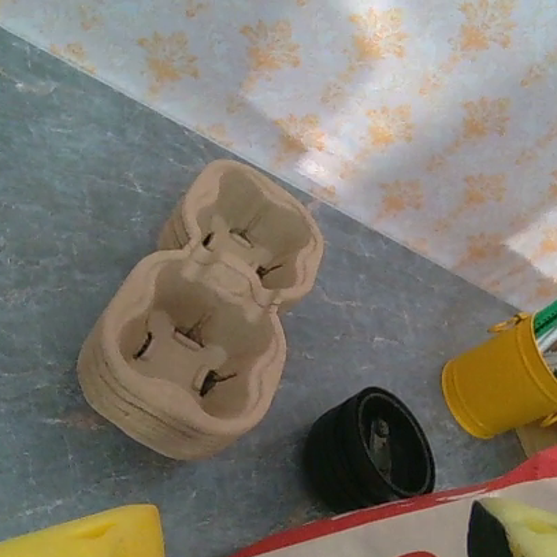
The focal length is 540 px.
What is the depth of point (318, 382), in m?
0.466
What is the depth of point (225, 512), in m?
0.363
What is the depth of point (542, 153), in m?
0.572
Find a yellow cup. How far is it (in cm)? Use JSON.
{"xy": [500, 386], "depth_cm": 51.2}
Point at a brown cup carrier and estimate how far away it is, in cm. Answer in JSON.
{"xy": [184, 355], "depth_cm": 34.7}
